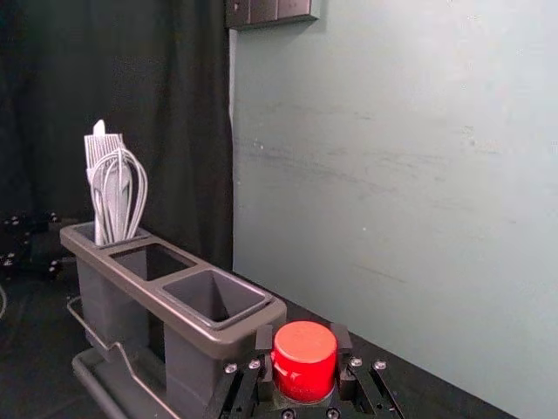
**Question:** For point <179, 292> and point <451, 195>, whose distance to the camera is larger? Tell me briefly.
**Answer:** Point <451, 195>, I'd say.

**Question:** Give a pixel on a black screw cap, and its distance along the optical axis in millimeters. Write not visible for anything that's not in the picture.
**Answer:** not visible

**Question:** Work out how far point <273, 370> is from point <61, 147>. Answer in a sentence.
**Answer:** I'd say 856mm.

